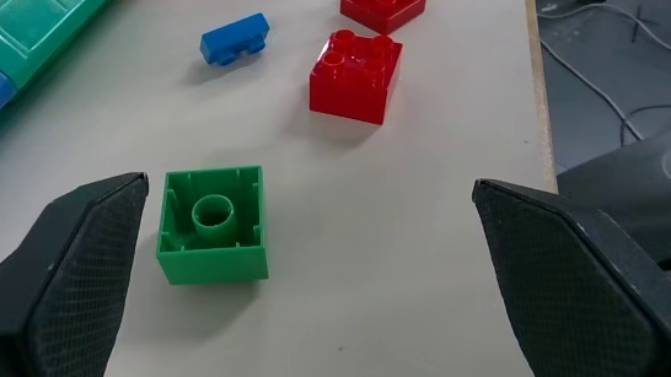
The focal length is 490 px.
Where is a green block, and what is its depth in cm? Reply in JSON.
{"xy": [210, 241], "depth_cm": 15.3}
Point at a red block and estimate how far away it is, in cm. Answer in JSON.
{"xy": [355, 71], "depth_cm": 19.3}
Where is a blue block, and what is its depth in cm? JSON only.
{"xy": [241, 37], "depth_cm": 22.8}
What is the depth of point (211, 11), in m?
0.26
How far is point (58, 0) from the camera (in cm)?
22.0
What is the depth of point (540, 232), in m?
0.08
